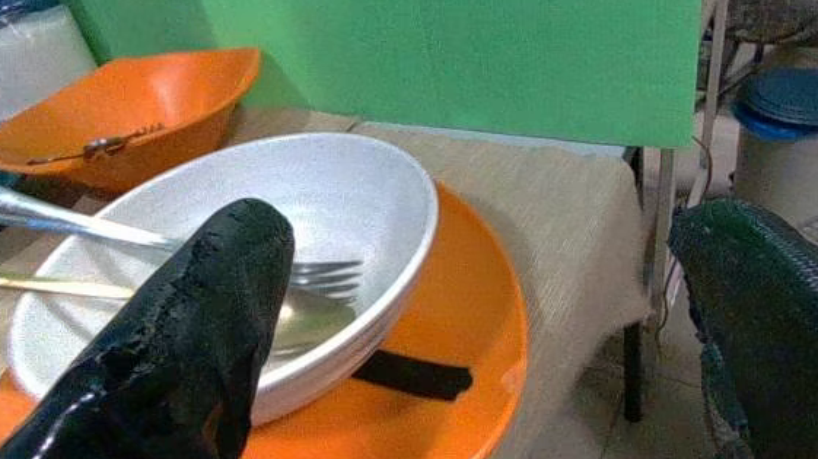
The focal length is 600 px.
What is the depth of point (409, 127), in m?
0.448
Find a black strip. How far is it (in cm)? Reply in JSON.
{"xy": [409, 373], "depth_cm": 24.3}
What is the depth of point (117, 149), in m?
0.353
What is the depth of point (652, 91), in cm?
34.8
